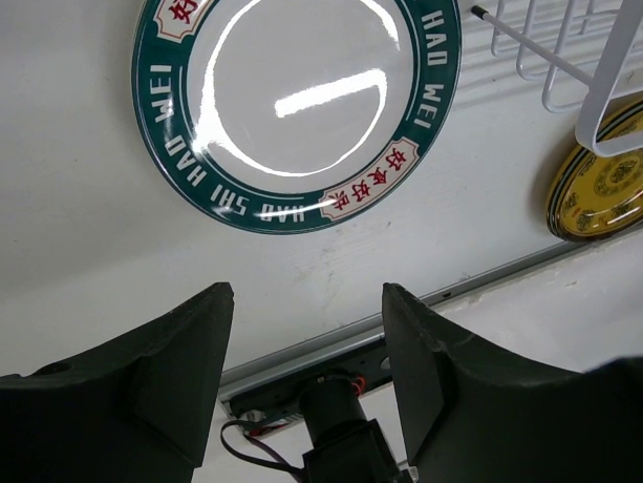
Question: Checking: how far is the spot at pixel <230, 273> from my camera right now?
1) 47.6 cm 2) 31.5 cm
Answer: 2

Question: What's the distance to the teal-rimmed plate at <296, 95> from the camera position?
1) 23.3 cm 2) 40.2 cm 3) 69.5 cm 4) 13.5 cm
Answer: 1

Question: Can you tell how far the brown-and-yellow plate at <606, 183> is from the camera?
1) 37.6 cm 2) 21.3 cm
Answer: 1

